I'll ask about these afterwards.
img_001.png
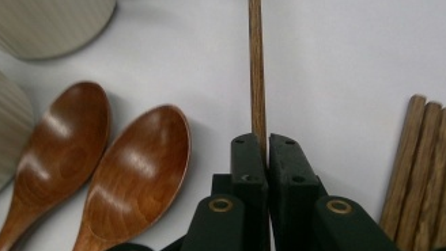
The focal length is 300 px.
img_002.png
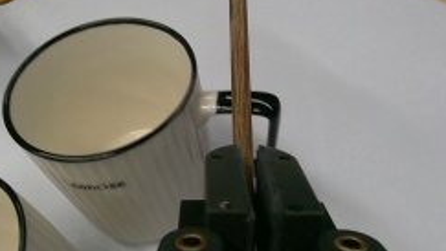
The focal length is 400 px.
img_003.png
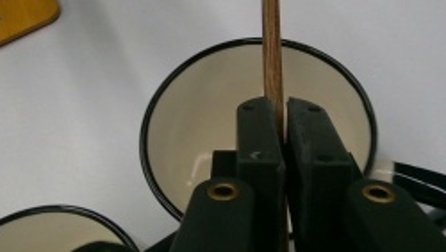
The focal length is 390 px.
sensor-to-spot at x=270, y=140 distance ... 79 millimetres
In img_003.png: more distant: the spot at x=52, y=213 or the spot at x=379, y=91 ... The spot at x=379, y=91
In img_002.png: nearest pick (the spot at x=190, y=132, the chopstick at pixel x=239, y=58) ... The chopstick at pixel x=239, y=58
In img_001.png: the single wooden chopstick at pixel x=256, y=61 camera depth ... 117 millimetres
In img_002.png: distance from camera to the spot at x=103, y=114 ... 243 millimetres
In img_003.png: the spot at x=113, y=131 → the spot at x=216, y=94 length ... 115 millimetres
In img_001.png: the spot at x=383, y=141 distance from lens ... 144 millimetres
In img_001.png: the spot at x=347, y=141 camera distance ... 146 millimetres
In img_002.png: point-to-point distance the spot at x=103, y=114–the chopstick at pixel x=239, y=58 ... 151 millimetres
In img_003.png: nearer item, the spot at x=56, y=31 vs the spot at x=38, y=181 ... The spot at x=38, y=181
